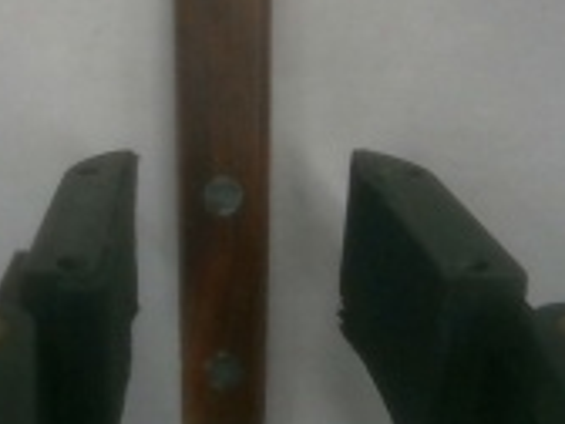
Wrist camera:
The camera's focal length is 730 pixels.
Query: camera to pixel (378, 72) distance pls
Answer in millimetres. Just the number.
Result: 126
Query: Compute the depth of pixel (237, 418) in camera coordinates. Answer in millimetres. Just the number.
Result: 120
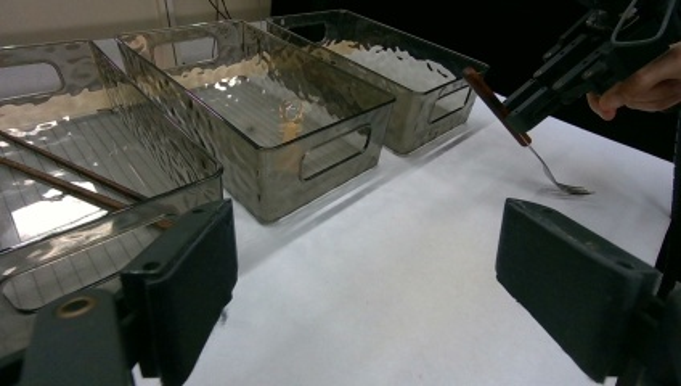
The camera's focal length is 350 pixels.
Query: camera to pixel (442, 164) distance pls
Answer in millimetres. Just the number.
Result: 389
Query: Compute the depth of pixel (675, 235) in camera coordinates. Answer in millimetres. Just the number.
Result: 341
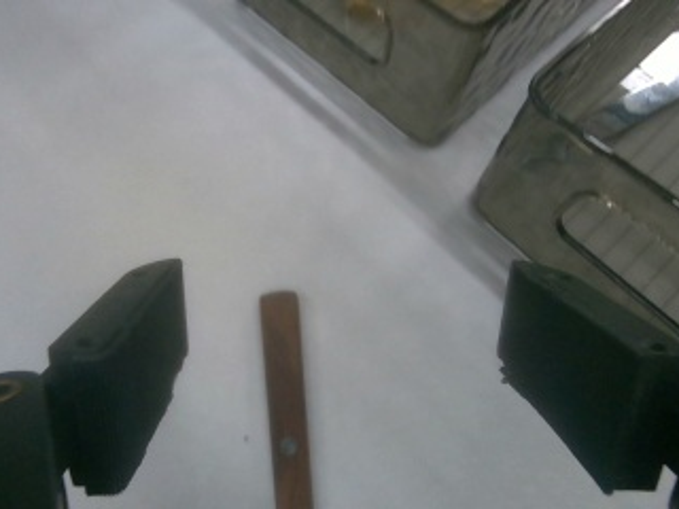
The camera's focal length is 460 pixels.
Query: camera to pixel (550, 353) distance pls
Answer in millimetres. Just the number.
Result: 85
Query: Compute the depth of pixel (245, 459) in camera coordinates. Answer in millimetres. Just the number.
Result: 181
